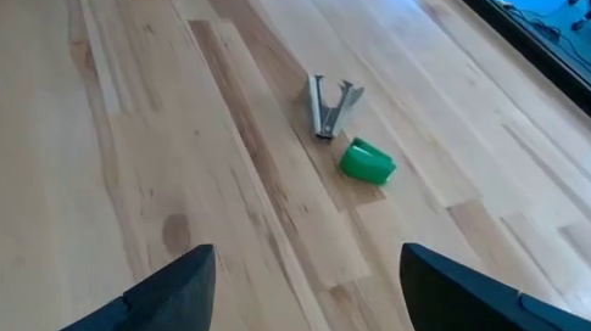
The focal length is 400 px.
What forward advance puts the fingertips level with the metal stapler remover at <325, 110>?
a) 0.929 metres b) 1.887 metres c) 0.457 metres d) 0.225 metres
d
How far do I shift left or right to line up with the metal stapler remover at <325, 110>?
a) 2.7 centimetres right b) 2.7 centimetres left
a
